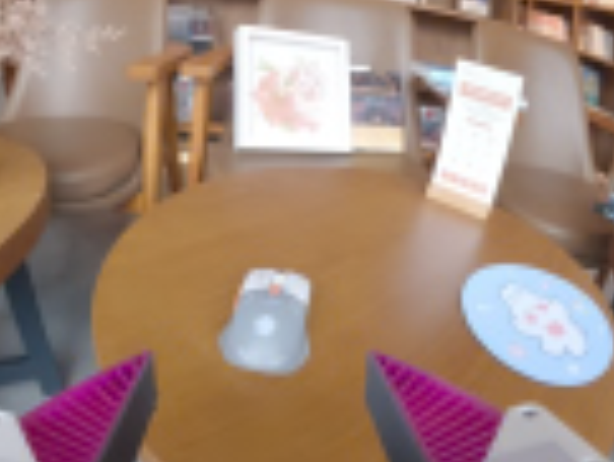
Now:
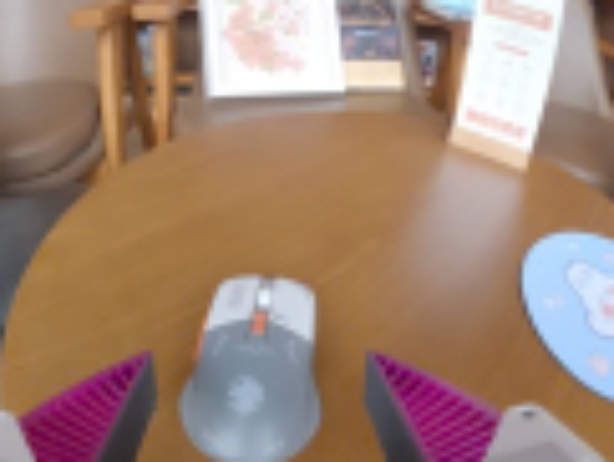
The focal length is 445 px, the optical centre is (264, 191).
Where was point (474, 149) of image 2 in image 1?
[445, 201]
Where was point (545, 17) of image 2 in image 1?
[506, 99]
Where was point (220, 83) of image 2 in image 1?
[247, 137]
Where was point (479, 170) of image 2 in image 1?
[447, 217]
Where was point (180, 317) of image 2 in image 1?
[220, 292]
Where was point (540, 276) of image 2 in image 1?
[478, 290]
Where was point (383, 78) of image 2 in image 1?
[385, 141]
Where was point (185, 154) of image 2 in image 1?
[222, 190]
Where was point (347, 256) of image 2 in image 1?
[336, 266]
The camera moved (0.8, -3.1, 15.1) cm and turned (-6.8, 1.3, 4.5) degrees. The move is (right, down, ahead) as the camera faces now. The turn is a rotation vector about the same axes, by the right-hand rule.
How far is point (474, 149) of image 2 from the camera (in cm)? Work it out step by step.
Same point in image 1: (445, 201)
Lens distortion: too large to triangulate
Estimated depth ≈ 49.3 cm
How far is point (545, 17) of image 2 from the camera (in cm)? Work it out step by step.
Same point in image 1: (506, 99)
Lens distortion: too large to triangulate
Estimated depth ≈ 38.1 cm
